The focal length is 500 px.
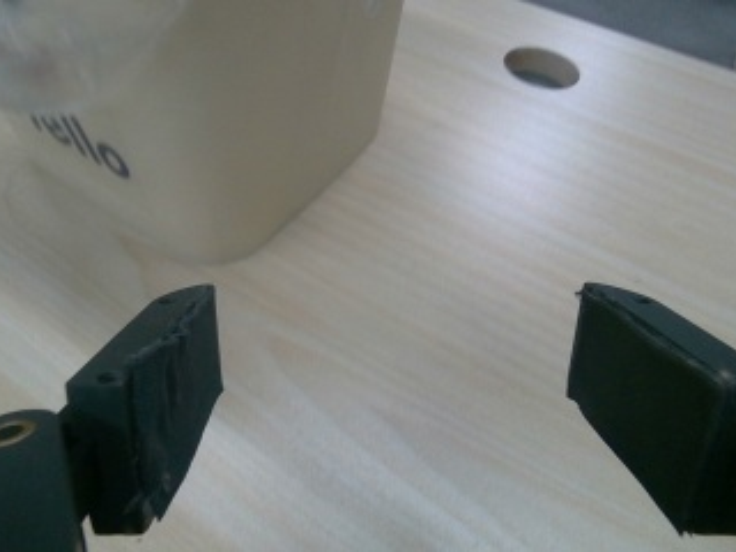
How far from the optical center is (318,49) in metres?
0.174

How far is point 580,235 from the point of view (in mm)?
243

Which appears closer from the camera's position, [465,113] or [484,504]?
[484,504]

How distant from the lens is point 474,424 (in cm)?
18.3

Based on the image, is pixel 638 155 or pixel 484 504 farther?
pixel 638 155

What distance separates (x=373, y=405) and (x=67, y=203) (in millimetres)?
166

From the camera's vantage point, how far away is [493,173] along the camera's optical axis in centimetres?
26.3

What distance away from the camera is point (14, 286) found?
19.6 centimetres

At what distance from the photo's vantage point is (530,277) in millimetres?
226

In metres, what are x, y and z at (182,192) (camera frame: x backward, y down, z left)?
(-0.178, -0.030, 0.067)

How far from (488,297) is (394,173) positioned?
0.270 ft

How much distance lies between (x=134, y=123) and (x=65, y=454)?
123mm

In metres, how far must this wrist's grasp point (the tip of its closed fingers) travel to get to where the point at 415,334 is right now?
0.093

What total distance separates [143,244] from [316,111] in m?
0.095

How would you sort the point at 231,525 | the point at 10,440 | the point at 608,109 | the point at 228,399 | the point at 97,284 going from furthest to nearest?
the point at 608,109 > the point at 97,284 > the point at 228,399 > the point at 231,525 > the point at 10,440

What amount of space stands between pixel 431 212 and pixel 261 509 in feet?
0.488

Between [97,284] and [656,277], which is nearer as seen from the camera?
[97,284]

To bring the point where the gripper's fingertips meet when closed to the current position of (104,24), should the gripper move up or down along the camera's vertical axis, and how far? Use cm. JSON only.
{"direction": "up", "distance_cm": 7.3}

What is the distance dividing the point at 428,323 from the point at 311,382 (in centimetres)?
5.4

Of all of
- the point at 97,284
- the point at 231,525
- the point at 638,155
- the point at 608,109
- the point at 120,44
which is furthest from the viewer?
the point at 608,109

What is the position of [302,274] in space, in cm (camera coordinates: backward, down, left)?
(-21.4, 0.0, 2.8)

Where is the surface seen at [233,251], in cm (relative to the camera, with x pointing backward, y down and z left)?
(-20.8, -1.0, 5.7)

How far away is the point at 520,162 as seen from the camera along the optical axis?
27.1cm

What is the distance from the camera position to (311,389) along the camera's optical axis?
184 mm

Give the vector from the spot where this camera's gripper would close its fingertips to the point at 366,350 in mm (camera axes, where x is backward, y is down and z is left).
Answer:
(-84, 23, 5)

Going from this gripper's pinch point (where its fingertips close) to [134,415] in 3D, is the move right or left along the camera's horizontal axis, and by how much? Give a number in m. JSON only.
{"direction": "left", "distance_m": 0.035}

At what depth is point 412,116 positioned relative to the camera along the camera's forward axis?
0.936 ft
